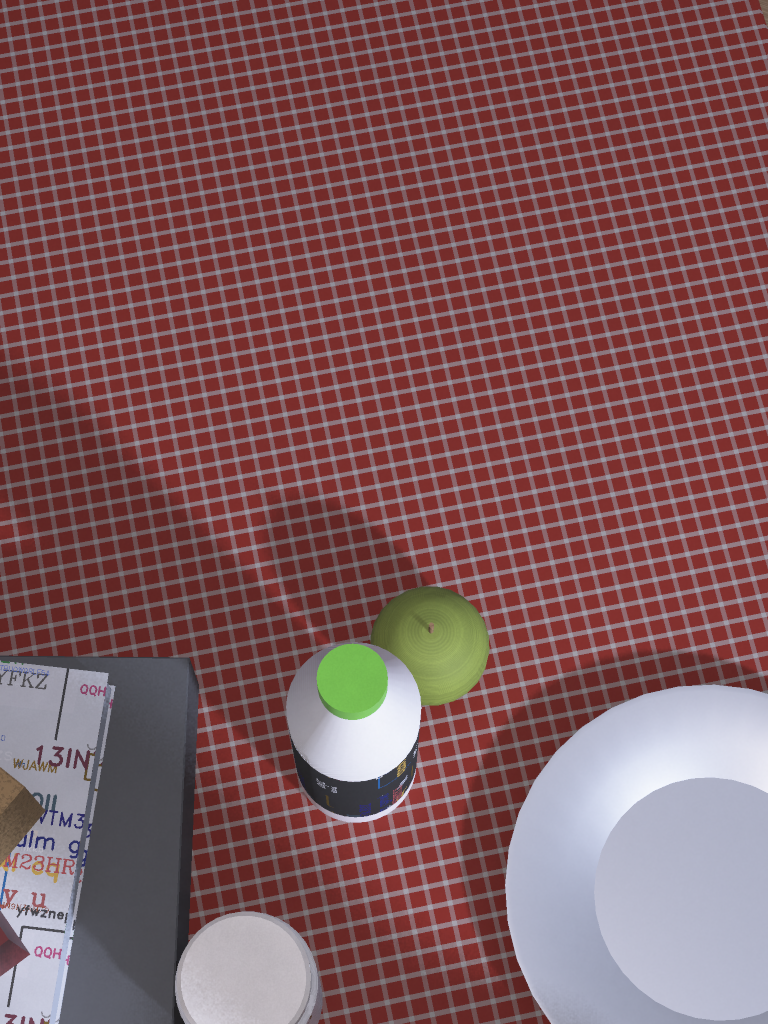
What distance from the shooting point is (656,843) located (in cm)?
96.3

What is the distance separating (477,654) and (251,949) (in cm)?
19.0

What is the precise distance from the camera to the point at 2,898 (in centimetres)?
87.7

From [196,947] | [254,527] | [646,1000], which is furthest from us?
[254,527]

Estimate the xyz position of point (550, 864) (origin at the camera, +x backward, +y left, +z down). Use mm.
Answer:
(-951, -81, 172)

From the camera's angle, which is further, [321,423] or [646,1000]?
[321,423]

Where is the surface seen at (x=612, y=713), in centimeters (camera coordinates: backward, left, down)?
(-97.1, -11.4, 10.1)

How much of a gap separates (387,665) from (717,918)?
229 mm

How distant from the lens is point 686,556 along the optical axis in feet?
3.33

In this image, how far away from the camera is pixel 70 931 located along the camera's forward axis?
2.940 feet

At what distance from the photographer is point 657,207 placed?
1.08 m

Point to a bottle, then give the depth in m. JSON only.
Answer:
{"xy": [354, 730], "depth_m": 0.837}

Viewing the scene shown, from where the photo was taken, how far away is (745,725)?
97.3 centimetres

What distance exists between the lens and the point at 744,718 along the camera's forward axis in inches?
38.33

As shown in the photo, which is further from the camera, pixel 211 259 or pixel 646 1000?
pixel 211 259

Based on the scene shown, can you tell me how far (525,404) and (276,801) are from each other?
0.823 feet

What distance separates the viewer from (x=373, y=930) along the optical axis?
3.124ft

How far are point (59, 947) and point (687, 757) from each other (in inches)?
12.69
